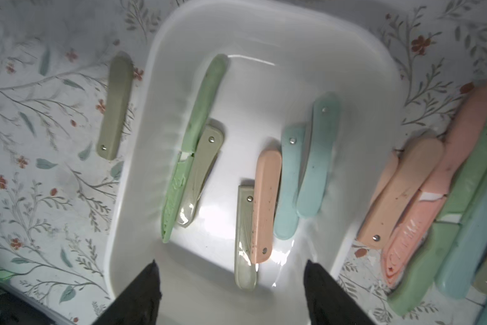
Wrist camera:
(1) How far is the green knife at x=217, y=69 displaced sideways from the gripper fingers (meters)? Tell me briefly.
Solution: Looks like 0.019 m to the left.
(2) Where is the pink fruit knife at x=481, y=96 left-right relative to the gripper fingers, and how far (meters)? Tell me briefly.
Solution: Looks like 0.183 m to the right.
(3) in my own camera frame should I move up or down so I'm pointing straight at the pink fruit knife at x=481, y=96
Answer in a sentence.
Solution: Shift up.
